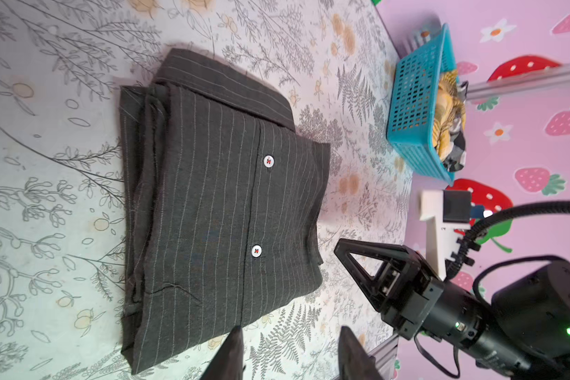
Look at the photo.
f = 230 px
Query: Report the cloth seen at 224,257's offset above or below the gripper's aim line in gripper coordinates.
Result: down 5.0 centimetres
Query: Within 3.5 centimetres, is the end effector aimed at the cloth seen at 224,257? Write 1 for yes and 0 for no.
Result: 0
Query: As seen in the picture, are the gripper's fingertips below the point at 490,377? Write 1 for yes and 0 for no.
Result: 0
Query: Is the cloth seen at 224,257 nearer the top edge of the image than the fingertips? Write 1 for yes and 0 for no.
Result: 1
